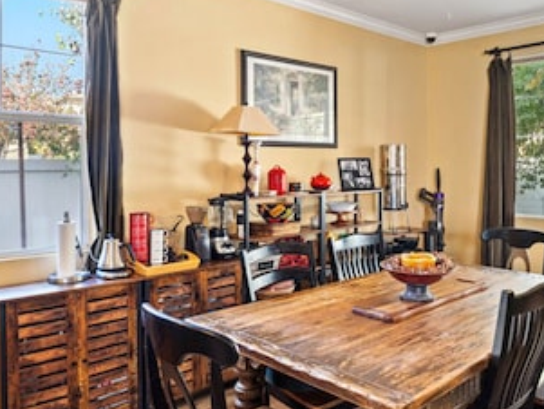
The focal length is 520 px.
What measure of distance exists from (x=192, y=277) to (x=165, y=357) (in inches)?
64.6

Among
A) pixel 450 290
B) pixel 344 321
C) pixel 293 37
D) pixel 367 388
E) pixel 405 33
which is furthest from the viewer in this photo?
pixel 405 33

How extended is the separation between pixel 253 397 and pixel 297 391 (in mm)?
201

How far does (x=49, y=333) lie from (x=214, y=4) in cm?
232

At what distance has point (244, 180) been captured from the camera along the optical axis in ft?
12.0

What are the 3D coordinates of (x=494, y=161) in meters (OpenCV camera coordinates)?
(2.10, -0.40, 4.70)

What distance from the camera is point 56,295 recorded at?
2712 mm

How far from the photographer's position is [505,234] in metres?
3.38

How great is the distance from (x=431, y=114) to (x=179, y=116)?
9.75 ft

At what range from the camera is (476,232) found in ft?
16.5

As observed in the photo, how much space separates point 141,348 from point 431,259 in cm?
165

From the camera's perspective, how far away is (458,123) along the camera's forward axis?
16.8ft

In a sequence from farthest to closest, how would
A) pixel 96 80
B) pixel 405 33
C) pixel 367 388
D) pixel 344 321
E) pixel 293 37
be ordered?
pixel 405 33 > pixel 293 37 > pixel 96 80 > pixel 344 321 > pixel 367 388

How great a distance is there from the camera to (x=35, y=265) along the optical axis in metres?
3.01

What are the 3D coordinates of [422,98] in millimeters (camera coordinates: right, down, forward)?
(1595, -1120, 5312)

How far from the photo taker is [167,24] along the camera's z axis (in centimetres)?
342

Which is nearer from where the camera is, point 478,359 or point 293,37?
point 478,359

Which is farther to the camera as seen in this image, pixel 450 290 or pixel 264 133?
pixel 264 133

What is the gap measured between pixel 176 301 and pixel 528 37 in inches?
151

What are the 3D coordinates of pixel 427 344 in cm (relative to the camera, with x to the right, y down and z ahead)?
(55, 49, 183)

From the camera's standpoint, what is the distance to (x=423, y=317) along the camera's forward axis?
83.9 inches

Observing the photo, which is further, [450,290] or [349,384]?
[450,290]

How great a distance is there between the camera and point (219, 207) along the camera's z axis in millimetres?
3696
